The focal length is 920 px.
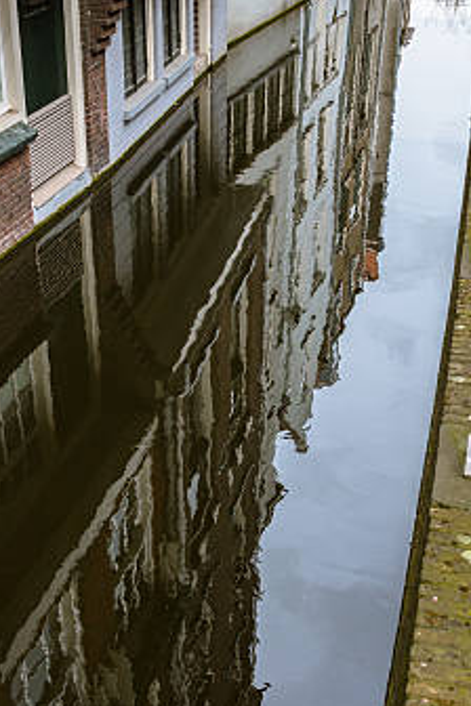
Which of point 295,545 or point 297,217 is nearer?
point 295,545

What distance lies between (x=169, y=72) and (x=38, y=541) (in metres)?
9.14

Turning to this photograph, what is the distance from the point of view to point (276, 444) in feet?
18.3

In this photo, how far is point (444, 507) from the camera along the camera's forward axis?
3.76 meters

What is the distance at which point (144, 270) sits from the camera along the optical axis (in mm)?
7732

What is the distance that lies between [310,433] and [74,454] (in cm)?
146

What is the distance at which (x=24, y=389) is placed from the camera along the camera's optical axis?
5910 mm

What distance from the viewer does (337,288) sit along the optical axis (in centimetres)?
763

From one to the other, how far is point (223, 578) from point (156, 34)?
8.95 metres

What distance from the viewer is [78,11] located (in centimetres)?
898

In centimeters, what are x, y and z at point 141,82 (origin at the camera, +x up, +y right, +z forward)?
(339, -118, 1149)

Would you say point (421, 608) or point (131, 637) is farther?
point (131, 637)

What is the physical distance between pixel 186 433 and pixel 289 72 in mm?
10123

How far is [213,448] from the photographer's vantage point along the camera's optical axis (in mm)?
5421

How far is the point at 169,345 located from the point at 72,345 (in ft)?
2.28

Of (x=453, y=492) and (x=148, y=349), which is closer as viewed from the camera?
(x=453, y=492)

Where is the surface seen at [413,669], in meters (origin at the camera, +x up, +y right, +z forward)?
(-1.03, 0.58, 3.03)

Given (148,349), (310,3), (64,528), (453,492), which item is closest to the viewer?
(453,492)

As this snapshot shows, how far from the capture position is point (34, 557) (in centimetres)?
444

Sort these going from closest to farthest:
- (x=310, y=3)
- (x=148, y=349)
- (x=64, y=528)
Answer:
(x=64, y=528) → (x=148, y=349) → (x=310, y=3)

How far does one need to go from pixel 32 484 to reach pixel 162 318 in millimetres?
2214

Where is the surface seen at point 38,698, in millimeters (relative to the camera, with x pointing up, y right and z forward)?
(-1416, -804, 3676)

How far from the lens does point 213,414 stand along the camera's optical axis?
5745mm
